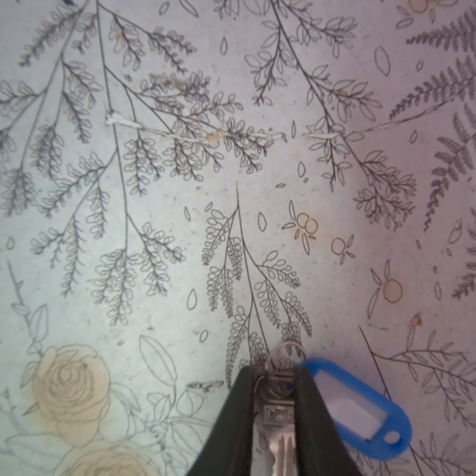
Prompt: How much should the hand move up or down, in its own frame, to line up with the key @ column 278, row 411 in inches?
Response: 0.5 down

Prompt: What's the depth to the key @ column 278, row 411 in inches? Number only.
Response: 3.9

